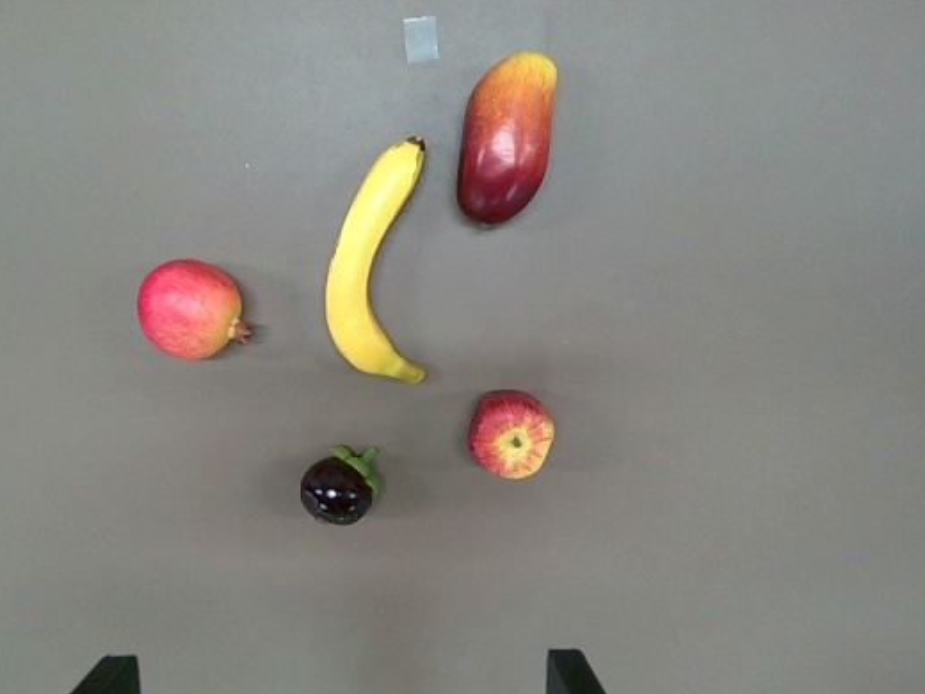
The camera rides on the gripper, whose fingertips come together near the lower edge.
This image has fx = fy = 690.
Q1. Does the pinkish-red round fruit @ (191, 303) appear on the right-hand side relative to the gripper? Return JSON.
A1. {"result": false}

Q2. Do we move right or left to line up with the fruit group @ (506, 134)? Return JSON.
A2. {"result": "right"}

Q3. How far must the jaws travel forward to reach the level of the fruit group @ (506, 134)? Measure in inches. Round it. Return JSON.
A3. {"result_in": 13}

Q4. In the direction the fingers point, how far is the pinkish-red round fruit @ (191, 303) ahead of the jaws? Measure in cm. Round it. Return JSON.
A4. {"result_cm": 36}

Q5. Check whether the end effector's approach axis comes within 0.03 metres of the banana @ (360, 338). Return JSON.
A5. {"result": false}

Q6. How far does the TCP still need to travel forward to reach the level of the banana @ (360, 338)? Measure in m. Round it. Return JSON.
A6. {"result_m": 0.39}

